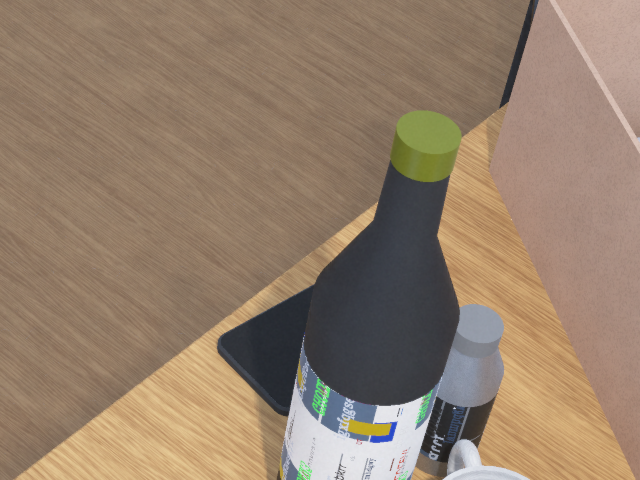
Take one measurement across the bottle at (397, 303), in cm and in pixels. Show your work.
True size ≈ 7.4 cm
Endpoints: (314, 287), (459, 316)
Apparent size = √((459 − 314)² + (316 − 287)²) = 148 px
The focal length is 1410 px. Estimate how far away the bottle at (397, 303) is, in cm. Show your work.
Depth = focal length × true size / apparent size = 1410 × 7.4 / 148 = 70.5 cm
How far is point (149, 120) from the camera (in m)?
2.51
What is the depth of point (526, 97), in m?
1.01
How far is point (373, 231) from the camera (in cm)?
67.5
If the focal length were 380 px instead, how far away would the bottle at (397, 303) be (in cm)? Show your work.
Depth = focal length × true size / apparent size = 380 × 7.4 / 148 = 19.0 cm
